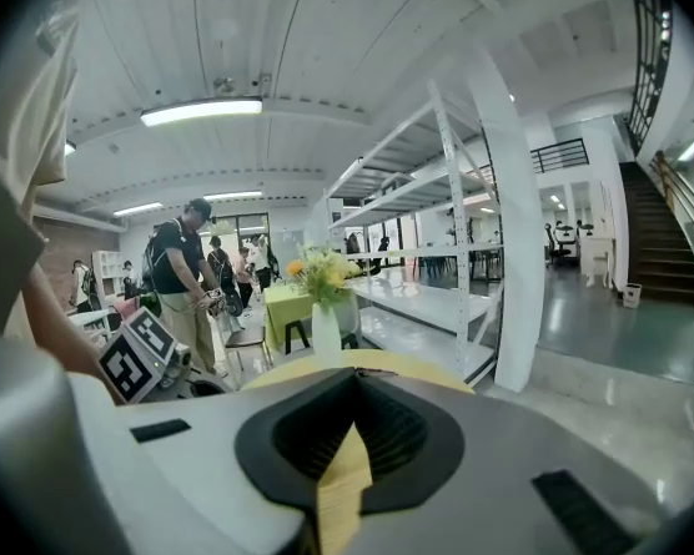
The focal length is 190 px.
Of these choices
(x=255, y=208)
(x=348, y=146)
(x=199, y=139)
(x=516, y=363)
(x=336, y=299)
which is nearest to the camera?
(x=336, y=299)

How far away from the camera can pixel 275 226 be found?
15.673 feet

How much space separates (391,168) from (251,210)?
4237 millimetres

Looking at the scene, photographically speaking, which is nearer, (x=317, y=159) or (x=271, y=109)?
(x=271, y=109)

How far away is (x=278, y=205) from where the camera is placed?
4.766 m

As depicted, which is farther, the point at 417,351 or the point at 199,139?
the point at 199,139

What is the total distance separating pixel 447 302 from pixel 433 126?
125.5cm

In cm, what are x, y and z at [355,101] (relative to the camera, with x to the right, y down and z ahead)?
(7.7, -209.4, 173.1)

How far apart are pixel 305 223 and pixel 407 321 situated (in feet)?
13.223

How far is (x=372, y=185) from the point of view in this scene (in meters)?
2.117

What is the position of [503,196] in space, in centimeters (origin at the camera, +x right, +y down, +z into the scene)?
(97.5, -50.4, 90.0)

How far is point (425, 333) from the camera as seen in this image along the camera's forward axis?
175.6 cm

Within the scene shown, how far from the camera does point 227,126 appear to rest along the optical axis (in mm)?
1771

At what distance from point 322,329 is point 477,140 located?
1.657m

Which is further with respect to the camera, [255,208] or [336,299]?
[255,208]

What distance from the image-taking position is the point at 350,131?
2.342 metres

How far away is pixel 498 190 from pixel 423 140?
65.9 centimetres

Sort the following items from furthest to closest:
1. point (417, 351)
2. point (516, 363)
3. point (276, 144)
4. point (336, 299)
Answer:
point (276, 144), point (417, 351), point (516, 363), point (336, 299)

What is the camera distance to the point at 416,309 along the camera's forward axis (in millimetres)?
1237

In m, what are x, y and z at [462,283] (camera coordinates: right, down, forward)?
(0.583, 0.034, 0.857)

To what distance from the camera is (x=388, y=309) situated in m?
2.573

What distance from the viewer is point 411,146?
1.243m

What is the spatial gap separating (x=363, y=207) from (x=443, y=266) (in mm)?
4500
